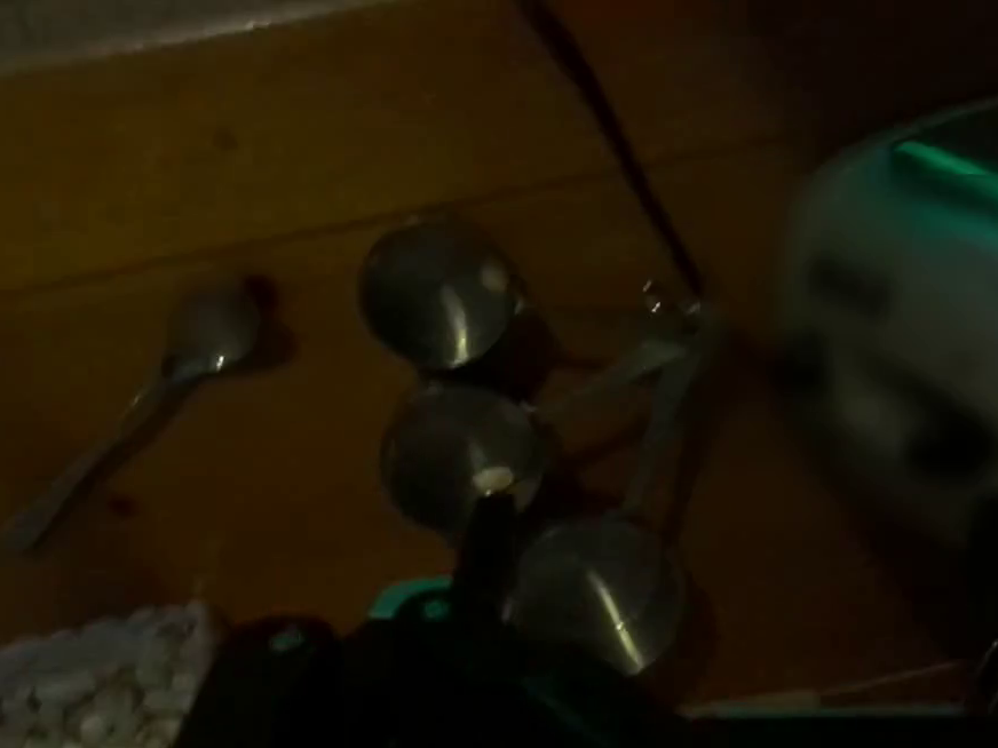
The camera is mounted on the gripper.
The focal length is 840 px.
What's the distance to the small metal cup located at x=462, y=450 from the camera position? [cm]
38.5cm
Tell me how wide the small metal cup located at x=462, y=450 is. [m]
0.072m
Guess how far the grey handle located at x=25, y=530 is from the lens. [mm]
382mm
